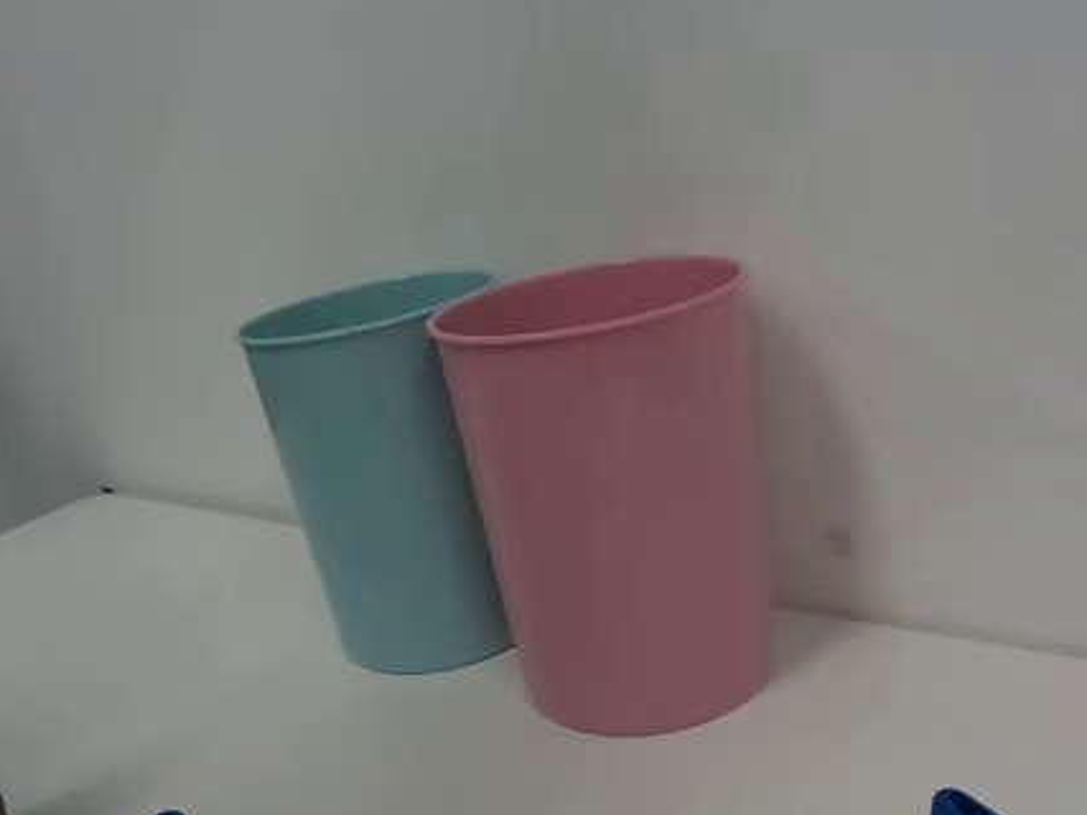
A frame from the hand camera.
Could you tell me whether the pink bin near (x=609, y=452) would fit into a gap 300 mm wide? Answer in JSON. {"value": true}
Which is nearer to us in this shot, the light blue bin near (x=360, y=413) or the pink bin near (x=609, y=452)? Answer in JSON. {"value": "pink bin"}
